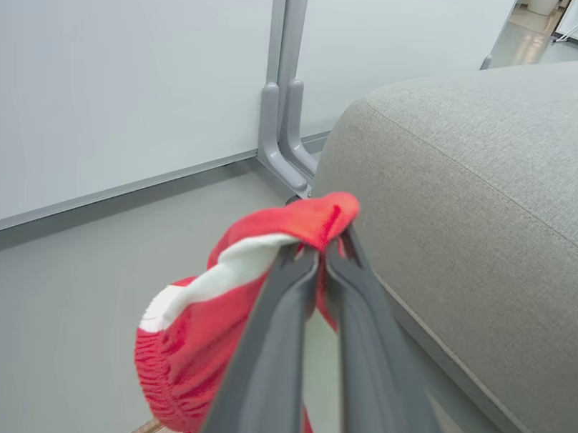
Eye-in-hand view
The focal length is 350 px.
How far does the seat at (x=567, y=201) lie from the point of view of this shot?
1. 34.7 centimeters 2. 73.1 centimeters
1. 34.7 centimeters
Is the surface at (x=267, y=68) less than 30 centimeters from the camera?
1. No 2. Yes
1. No
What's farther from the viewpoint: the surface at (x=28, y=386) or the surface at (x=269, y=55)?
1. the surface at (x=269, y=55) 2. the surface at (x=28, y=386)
1. the surface at (x=269, y=55)
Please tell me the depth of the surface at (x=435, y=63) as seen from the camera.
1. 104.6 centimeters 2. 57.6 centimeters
1. 104.6 centimeters
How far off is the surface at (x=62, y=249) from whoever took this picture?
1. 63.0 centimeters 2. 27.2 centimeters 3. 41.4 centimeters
1. 63.0 centimeters
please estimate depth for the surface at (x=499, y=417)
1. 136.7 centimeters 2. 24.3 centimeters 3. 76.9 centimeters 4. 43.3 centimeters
4. 43.3 centimeters
